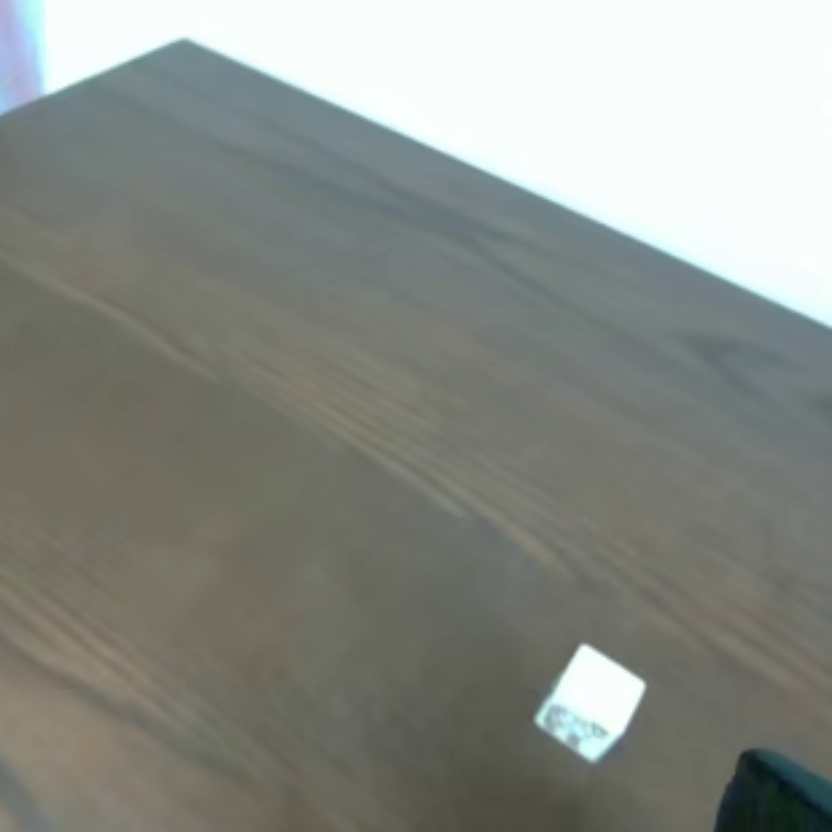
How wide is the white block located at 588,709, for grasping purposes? ~0.032 meters
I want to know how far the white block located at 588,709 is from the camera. ~0.357 meters
